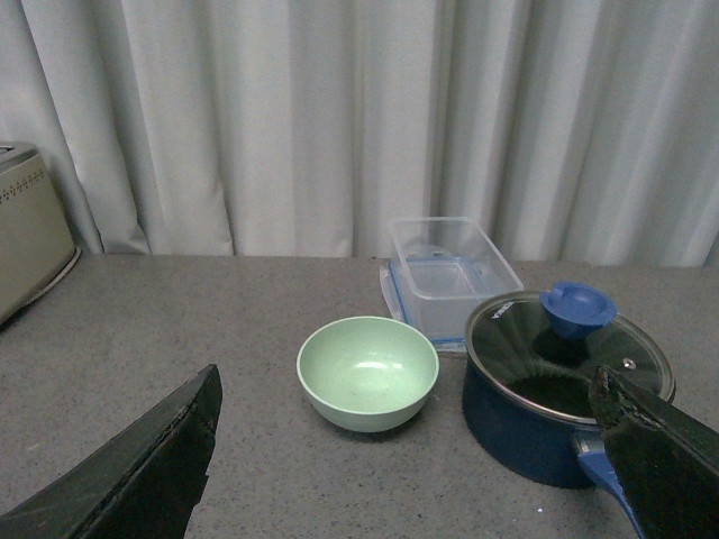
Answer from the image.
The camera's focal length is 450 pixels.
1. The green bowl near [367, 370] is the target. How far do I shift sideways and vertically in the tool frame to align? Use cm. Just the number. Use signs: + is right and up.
(-0.1, -25.6)
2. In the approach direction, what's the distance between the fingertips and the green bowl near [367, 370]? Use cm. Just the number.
28.6
